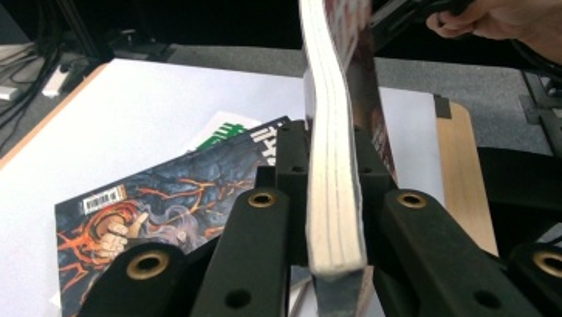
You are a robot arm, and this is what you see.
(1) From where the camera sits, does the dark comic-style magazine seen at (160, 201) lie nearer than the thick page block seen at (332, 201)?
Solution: No
